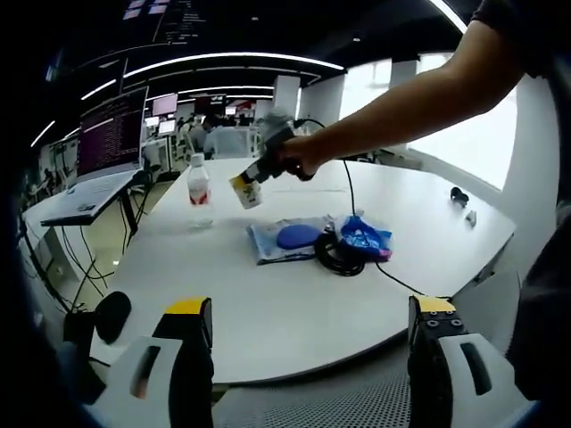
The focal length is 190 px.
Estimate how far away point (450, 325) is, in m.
0.061
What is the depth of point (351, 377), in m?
0.179
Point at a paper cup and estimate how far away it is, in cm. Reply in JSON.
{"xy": [248, 193], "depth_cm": 41.3}
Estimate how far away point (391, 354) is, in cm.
20.8
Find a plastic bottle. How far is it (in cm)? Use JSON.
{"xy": [197, 178], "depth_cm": 36.7}
